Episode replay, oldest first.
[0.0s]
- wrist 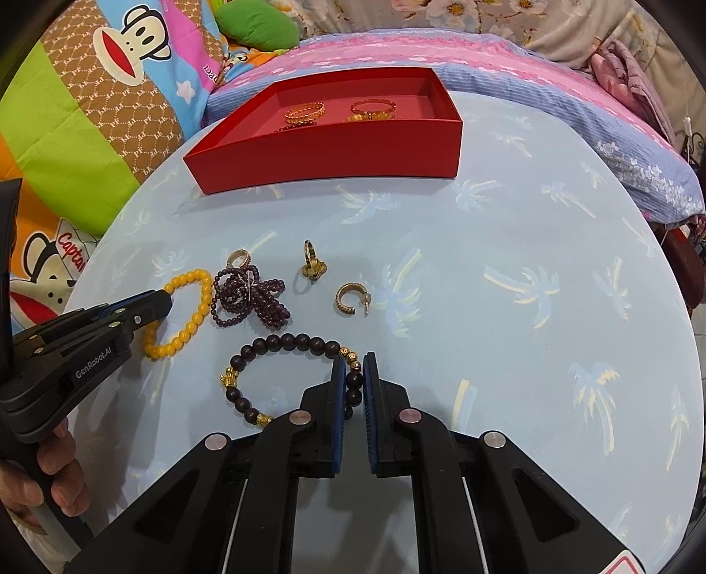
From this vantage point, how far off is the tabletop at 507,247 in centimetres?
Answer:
15.3 cm
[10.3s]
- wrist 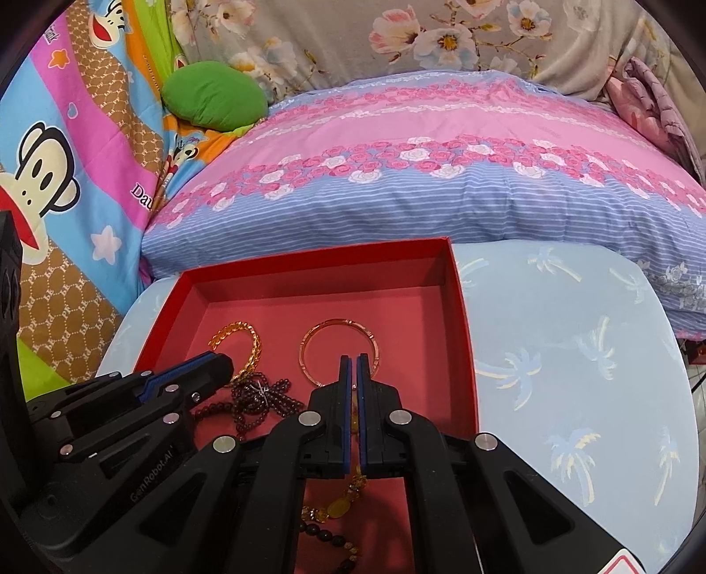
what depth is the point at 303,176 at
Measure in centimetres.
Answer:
32.4 cm
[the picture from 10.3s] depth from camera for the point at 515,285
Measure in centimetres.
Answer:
19.2 cm
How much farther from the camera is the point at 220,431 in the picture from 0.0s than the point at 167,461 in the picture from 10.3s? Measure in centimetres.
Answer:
5.4 cm
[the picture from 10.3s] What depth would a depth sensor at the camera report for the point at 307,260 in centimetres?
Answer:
20.4 cm
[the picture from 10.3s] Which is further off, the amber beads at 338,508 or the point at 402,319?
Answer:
the point at 402,319
